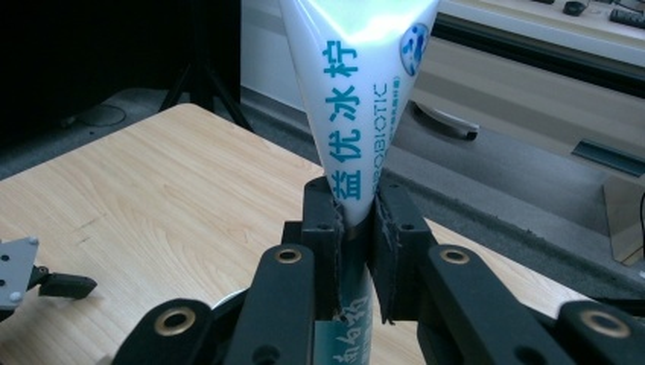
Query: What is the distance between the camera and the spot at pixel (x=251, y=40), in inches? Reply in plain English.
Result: The depth of the spot at pixel (x=251, y=40) is 62.6 in.
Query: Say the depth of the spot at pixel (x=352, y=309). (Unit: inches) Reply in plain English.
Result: The spot at pixel (x=352, y=309) appears at a camera distance of 3.8 in.
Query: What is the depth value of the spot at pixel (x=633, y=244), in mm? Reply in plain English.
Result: The spot at pixel (x=633, y=244) lies at roughly 1253 mm from the camera.
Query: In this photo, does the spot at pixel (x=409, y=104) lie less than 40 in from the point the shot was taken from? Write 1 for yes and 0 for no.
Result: 0
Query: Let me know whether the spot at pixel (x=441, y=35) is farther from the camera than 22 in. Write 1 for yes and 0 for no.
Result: 1
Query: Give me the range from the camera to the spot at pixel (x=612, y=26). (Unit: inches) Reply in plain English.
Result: The spot at pixel (x=612, y=26) is at a depth of 39.3 in.
